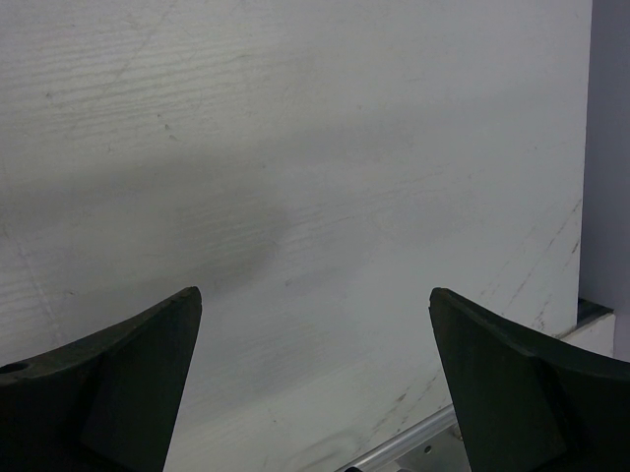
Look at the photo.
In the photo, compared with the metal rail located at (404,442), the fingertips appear higher.
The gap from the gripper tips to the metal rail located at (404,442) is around 16.2 cm.
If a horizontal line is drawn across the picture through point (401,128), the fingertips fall below it.
